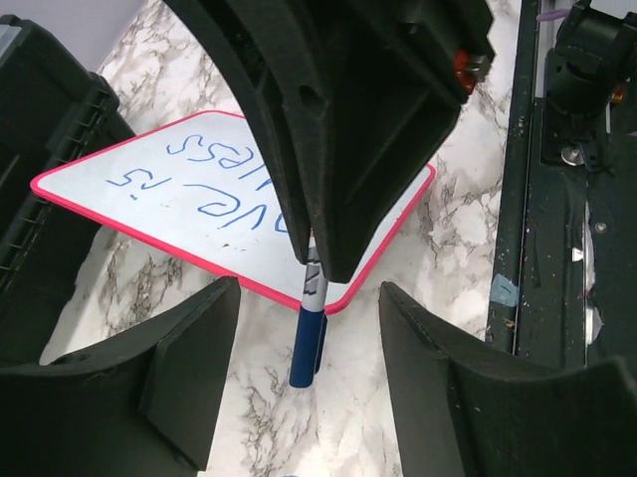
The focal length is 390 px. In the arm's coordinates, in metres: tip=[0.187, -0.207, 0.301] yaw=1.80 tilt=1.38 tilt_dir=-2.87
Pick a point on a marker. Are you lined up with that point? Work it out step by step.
Marker: pixel (313, 318)
Spot straight below the gripper: (312, 305)
Offset right in the picture ≈ -0.001 m
Offset up in the picture ≈ -0.004 m
Picture right, in the arm's axes = (cos(yaw), sin(yaw)) = (cos(1.80), sin(1.80)) = (-0.227, 0.974)
Picture up, in the arm's axes = (-sin(yaw), cos(yaw)) = (-0.974, -0.227)
Move = offset right × picture right + offset up × picture up = -0.001 × (-0.227, 0.974) + (-0.004) × (-0.974, -0.227) = (0.004, 0.000) m
Goal = tip + move = (0.187, -0.207) + (0.004, 0.000) = (0.191, -0.207) m
Length of the move = √(0.004² + 0.000²) = 0.004 m
Lined up (within 0.02 m)? 0.004 < 0.02, so yes
